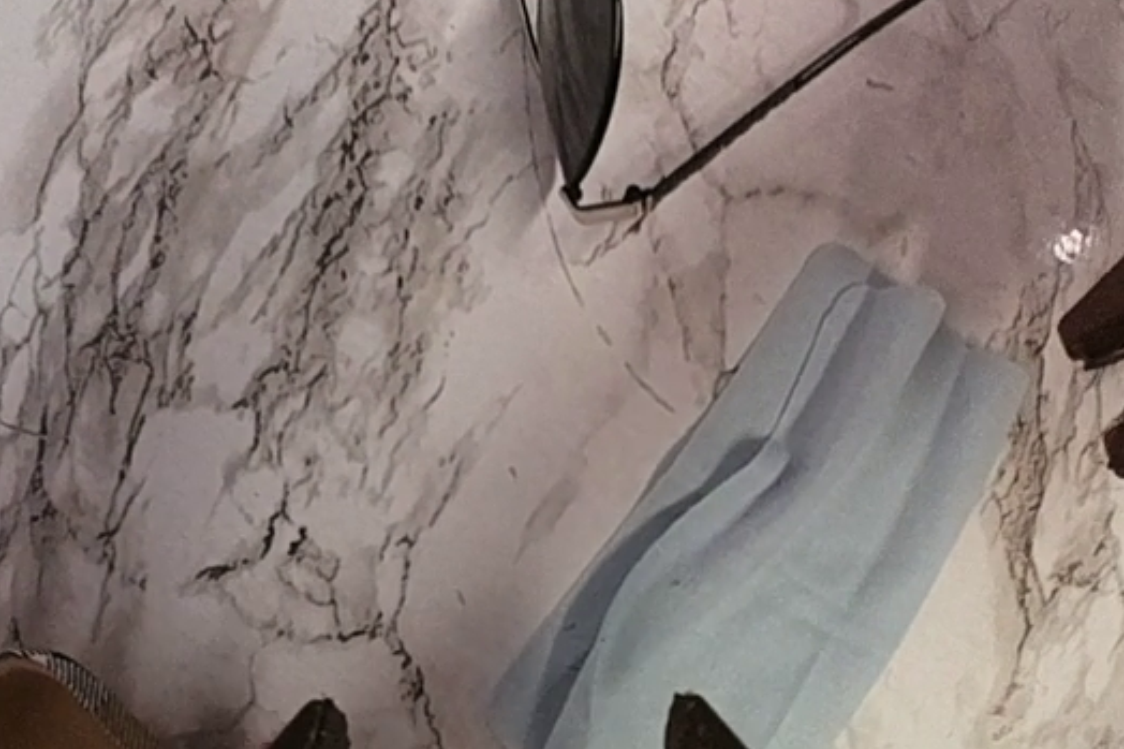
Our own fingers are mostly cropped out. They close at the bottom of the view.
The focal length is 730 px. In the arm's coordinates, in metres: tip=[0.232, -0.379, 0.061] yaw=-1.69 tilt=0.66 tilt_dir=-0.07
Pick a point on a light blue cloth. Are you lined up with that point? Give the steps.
Light blue cloth: pixel (773, 565)
Spot straight below the gripper: (515, 666)
Offset right in the picture ≈ 0.055 m
Offset up in the picture ≈ 0.019 m
Picture right, in the arm's axes = (cos(yaw), sin(yaw)) = (cos(-1.69), sin(-1.69)) = (-0.119, -0.993)
Picture up, in the arm's axes = (-sin(yaw), cos(yaw)) = (0.993, -0.119)
Move = offset right · picture right + offset up · picture up = 0.055 · (-0.119, -0.993) + 0.019 · (0.993, -0.119) = (0.012, -0.057) m
Goal = tip + move = (0.232, -0.379) + (0.012, -0.057) = (0.244, -0.436) m
Length of the move = √(0.012² + (-0.057)²) = 0.058 m
Lined up (within 0.02 m)? 0.058 ≥ 0.02, so no
